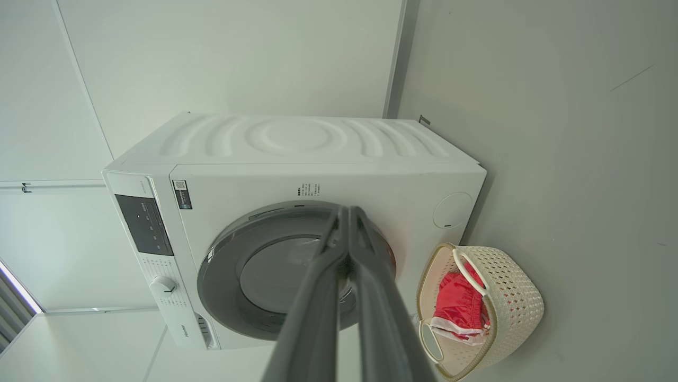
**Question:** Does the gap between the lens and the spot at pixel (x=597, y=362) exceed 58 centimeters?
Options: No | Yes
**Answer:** No

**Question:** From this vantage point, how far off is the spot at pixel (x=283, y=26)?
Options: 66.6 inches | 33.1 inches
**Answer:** 33.1 inches

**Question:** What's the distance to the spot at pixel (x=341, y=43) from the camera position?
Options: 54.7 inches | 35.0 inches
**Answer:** 35.0 inches

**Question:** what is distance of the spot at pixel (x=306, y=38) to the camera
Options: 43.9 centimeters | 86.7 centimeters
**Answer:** 86.7 centimeters

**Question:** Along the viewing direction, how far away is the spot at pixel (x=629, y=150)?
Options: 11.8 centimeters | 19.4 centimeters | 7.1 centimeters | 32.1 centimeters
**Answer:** 32.1 centimeters

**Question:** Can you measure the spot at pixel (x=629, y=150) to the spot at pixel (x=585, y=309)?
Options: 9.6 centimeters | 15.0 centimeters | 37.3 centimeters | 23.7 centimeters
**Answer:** 23.7 centimeters

